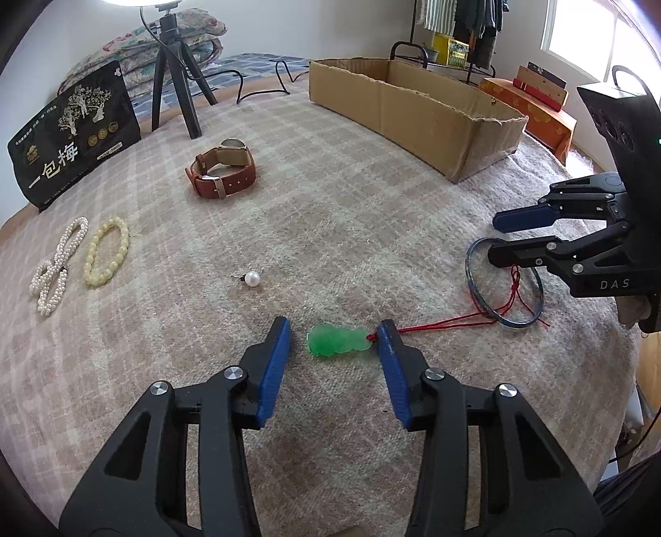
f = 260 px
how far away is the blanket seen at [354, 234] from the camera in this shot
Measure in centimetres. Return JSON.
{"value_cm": 15.9}
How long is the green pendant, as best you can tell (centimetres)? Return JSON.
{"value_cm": 3.0}
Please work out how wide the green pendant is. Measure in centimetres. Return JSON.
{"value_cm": 1.3}
